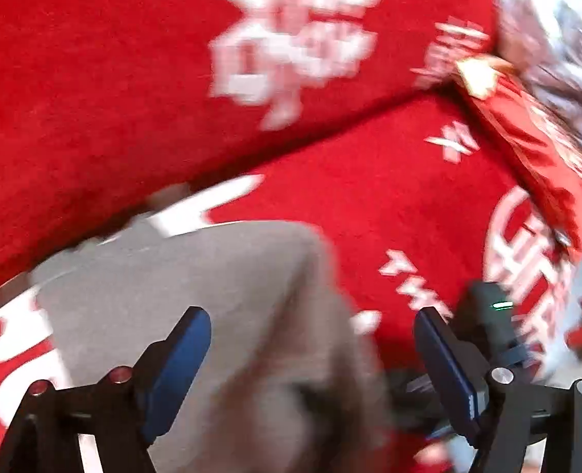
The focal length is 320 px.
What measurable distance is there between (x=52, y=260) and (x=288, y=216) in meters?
0.255

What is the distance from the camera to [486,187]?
1.426ft

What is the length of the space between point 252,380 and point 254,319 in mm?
55

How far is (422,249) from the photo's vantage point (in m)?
0.365

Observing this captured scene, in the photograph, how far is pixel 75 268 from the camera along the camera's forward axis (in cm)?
25.1

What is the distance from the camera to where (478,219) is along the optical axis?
409mm

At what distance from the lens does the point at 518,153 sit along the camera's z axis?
1.362 ft

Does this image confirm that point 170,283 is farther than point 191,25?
Yes

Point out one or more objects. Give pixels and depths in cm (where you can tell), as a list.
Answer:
- small grey garment (227, 338): 26.4 cm
- green light (503, 306)

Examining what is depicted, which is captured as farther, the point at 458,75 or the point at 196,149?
the point at 458,75

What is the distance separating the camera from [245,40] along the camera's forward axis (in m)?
0.205

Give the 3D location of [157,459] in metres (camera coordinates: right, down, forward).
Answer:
(-0.117, 0.192, 0.205)

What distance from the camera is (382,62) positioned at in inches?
12.50

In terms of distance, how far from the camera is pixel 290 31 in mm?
221

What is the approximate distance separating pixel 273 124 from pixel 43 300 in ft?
0.940

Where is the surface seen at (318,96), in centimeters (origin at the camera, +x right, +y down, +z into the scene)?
(2.8, -14.3, 30.2)

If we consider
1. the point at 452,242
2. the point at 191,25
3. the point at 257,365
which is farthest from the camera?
the point at 452,242

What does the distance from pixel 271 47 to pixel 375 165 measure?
234 mm
